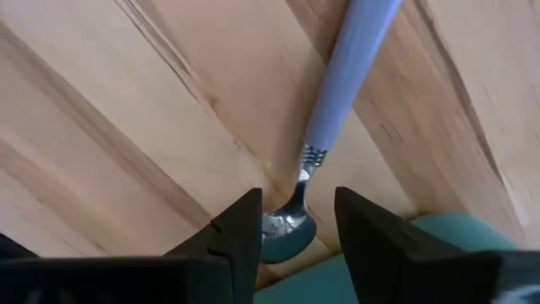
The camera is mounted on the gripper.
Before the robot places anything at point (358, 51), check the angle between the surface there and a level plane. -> 2°.
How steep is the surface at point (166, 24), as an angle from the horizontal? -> 0°.
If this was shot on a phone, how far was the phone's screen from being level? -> 27°.
